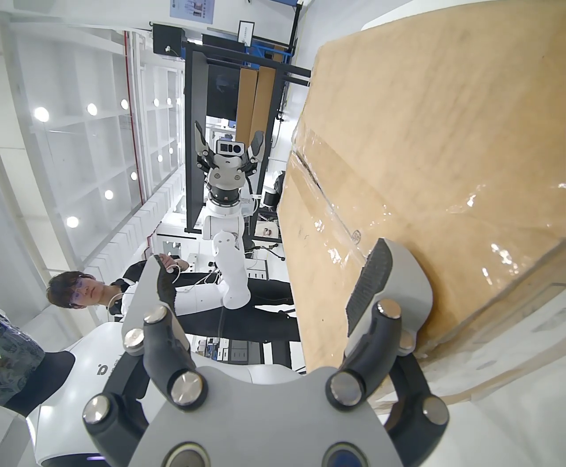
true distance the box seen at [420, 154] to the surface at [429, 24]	6 cm
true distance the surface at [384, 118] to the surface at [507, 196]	8 cm
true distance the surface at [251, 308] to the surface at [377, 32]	98 cm
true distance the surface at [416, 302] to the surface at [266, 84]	93 cm
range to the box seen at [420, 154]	9 cm
